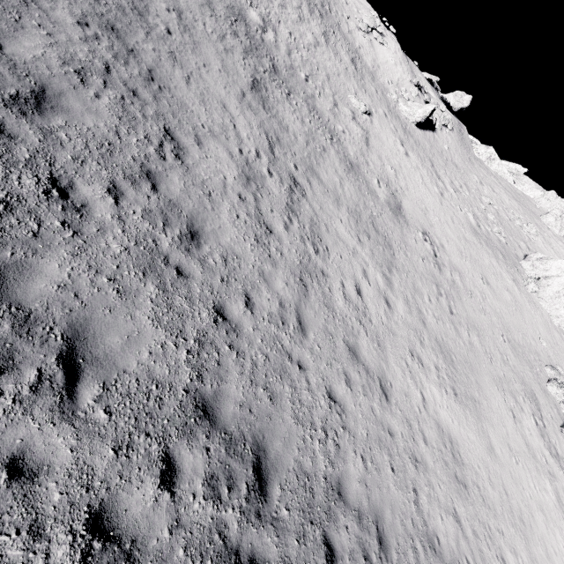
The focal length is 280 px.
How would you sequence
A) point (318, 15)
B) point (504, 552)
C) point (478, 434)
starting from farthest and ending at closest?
point (318, 15)
point (478, 434)
point (504, 552)

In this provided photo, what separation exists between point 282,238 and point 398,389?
279 inches

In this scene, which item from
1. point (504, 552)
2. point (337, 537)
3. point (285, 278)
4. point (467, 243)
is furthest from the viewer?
point (467, 243)

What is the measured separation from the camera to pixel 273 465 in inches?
238

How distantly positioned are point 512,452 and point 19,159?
20.0 metres

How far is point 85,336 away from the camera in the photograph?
4.75 m

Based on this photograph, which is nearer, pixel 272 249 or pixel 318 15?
pixel 272 249

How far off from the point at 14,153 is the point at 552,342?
30.1m

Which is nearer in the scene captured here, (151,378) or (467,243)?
(151,378)

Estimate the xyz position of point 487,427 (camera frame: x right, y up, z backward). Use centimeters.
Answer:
(933, -661, -1278)

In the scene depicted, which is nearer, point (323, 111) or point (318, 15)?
point (323, 111)

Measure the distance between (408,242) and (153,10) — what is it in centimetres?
1606

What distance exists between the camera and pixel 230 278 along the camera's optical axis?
7633mm

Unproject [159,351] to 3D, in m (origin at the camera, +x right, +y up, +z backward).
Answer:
(-2.39, -1.34, -5.47)

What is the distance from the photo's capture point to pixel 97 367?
466 centimetres

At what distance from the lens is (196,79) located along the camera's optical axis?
10961 millimetres

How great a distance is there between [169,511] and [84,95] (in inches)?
360

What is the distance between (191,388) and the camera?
5.59 metres

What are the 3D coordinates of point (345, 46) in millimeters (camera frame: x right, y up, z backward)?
(5912, 21813, -26094)

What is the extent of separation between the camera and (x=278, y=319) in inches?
322

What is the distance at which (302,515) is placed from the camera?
236 inches

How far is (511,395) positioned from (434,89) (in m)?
50.1

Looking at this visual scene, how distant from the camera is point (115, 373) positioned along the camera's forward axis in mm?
4809
